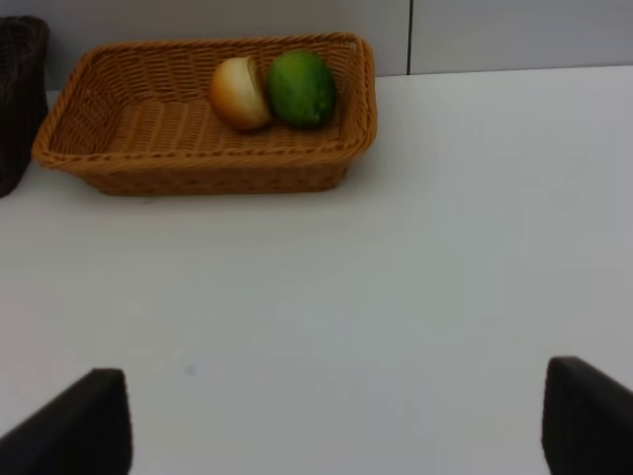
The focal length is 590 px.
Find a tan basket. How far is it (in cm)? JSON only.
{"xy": [133, 126], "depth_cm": 58.5}
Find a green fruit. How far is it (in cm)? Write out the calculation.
Position in the image: (302, 88)
Edges: (301, 50), (301, 127)
Span in pixels = 127 - 50 = 77 px
Actual span ≈ 6.7 cm
Depth = focal length · actual span / span in pixels = 590 · 6.7 / 77 = 51.3 cm
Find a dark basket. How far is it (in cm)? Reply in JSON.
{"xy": [23, 34], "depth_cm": 56.5}
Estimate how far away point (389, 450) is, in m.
0.352
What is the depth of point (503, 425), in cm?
35.8
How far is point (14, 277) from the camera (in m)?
0.471
